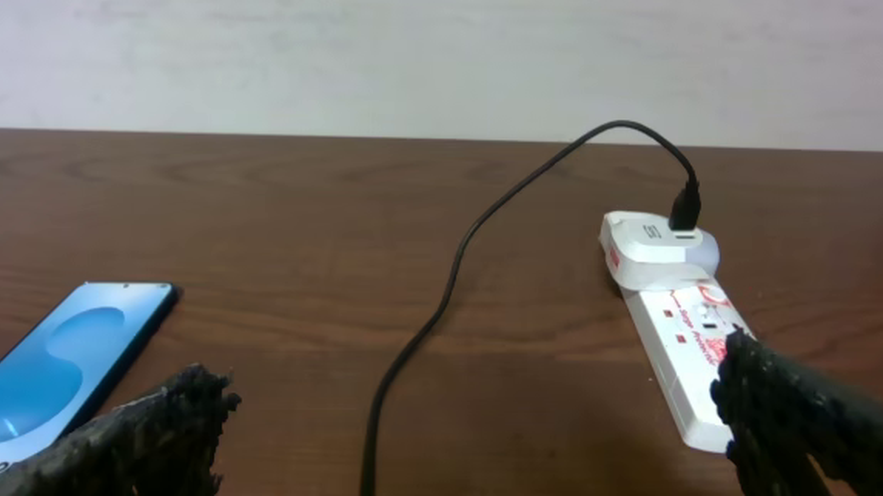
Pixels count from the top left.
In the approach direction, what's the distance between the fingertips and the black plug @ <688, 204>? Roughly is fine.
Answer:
About 9 in
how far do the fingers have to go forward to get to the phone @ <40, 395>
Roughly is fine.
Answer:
About 5 in
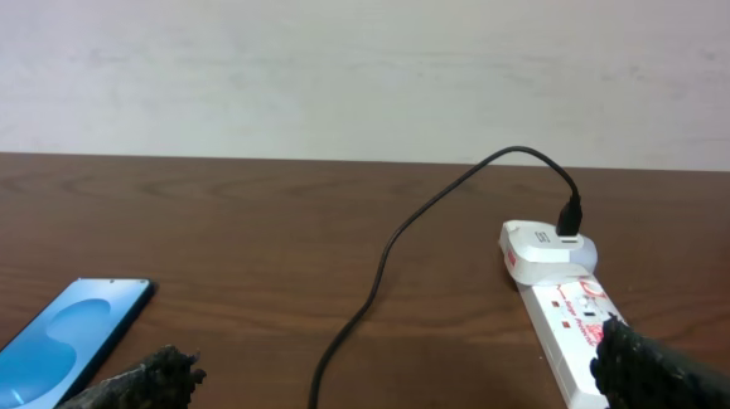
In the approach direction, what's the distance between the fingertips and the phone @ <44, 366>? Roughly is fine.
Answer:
About 6 in
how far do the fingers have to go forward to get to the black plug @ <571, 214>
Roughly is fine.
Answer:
About 9 in
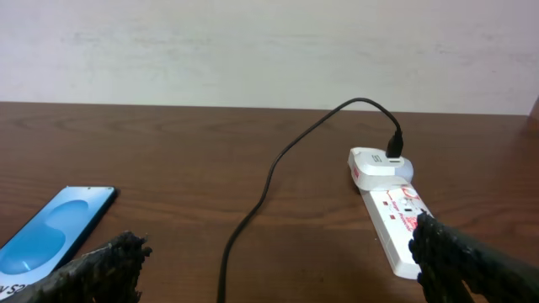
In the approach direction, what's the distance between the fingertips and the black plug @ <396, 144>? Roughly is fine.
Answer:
About 9 in
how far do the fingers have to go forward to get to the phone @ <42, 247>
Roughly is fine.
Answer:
About 5 in
